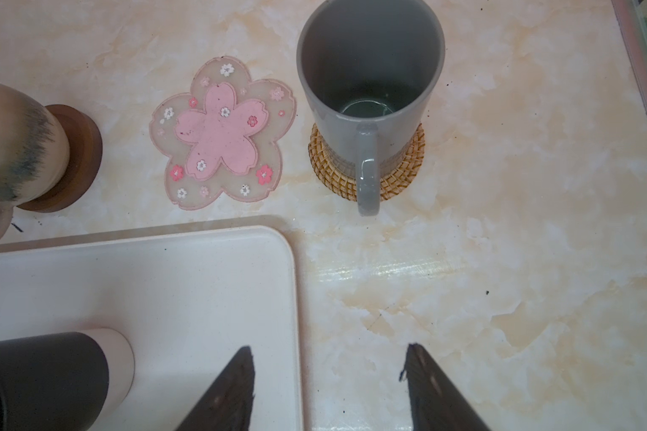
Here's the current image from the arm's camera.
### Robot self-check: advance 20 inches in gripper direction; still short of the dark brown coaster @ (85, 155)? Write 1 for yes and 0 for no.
0

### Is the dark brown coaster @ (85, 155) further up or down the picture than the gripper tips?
The dark brown coaster @ (85, 155) is further up in the picture.

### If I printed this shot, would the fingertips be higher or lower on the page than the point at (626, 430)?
In the shot, the fingertips appear higher than the point at (626, 430).

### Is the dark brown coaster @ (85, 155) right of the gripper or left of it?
It's left for the dark brown coaster @ (85, 155).

